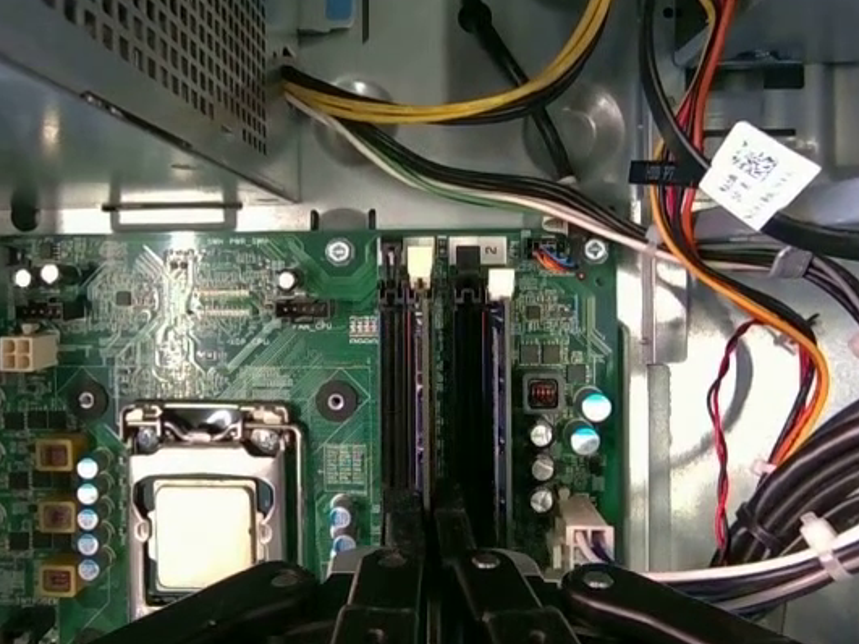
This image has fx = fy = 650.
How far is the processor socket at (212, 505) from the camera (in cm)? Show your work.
Physical size ≈ 5.0 cm
Endpoints: (129, 510), (303, 501)
Apparent size = √((303 − 129)² + (510 − 501)²) = 174 px
Distance from the camera = focal length × physical size / apparent size = 650 × 5.0 / 174 = 18.7 cm
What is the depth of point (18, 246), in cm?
19.2
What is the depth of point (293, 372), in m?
0.19
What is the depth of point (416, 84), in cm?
19.4
